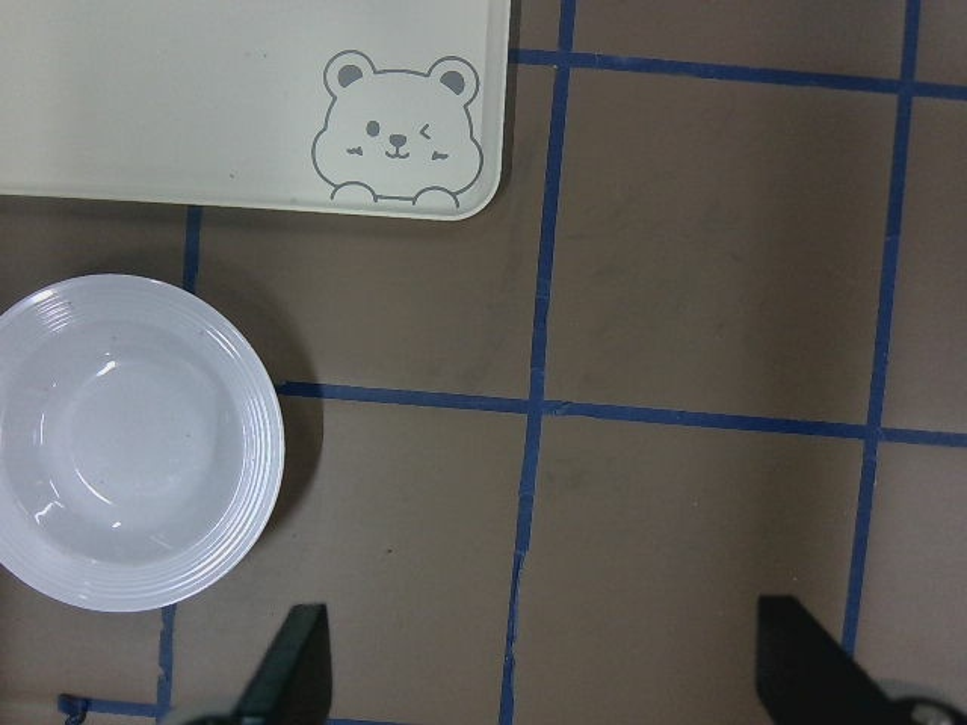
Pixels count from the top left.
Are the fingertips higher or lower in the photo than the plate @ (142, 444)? lower
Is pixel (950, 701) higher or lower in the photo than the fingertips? lower
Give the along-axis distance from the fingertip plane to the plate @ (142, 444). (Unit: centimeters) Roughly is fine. 32
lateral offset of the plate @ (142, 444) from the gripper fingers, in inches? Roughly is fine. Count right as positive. -10
